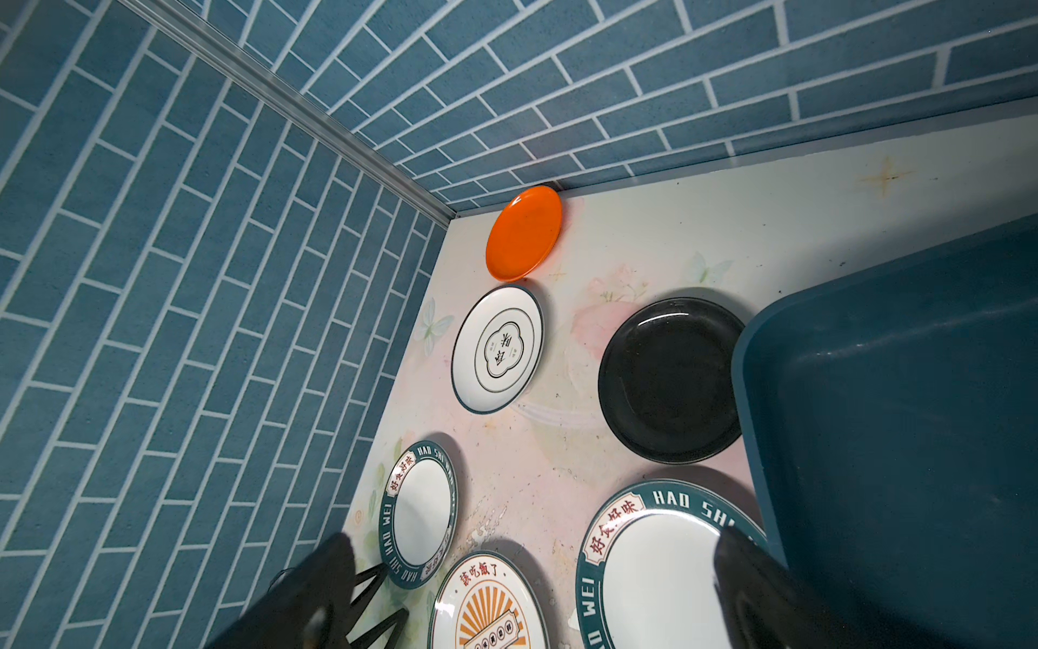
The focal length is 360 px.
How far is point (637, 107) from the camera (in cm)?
40.0
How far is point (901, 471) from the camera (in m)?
0.237
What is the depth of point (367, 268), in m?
0.709
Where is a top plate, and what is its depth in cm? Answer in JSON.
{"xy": [499, 341], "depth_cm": 53.8}
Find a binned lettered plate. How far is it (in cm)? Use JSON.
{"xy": [419, 496], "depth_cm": 55.0}
